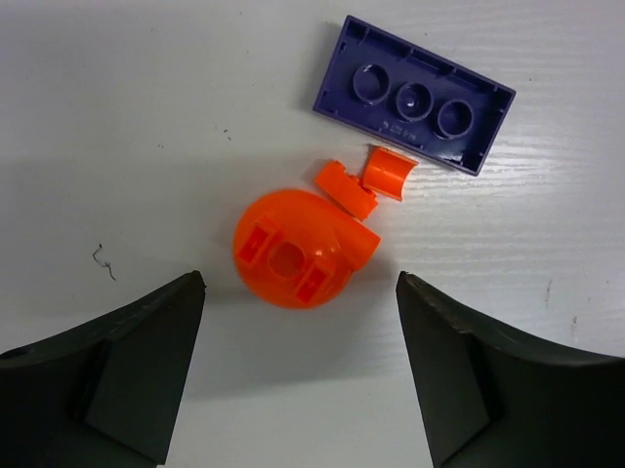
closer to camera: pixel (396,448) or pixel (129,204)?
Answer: When pixel (396,448) and pixel (129,204) are compared by distance to the camera, the closer is pixel (129,204).
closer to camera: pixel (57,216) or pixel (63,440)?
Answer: When pixel (57,216) and pixel (63,440) are compared by distance to the camera, the closer is pixel (63,440).
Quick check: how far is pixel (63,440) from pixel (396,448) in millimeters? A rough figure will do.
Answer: distance from pixel (63,440) to pixel (396,448) is roughly 152 mm
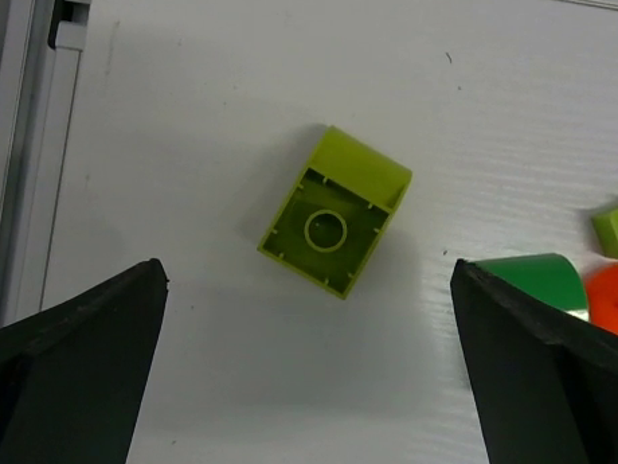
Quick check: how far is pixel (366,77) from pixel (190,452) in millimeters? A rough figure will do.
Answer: distance from pixel (366,77) to pixel (190,452) is roughly 144 mm
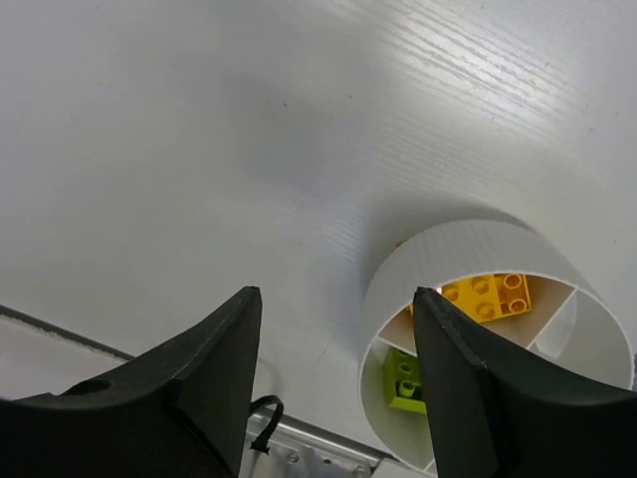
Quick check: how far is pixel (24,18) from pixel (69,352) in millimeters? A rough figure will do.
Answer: distance from pixel (24,18) to pixel (69,352) is roughly 246 mm
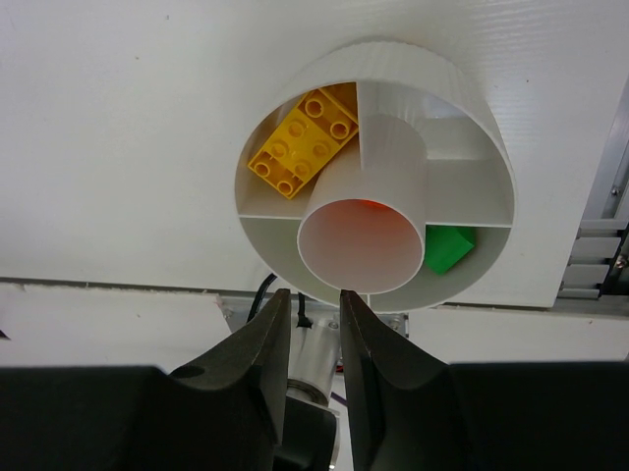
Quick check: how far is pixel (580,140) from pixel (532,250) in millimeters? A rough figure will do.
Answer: distance from pixel (580,140) to pixel (532,250) is roughly 95 mm
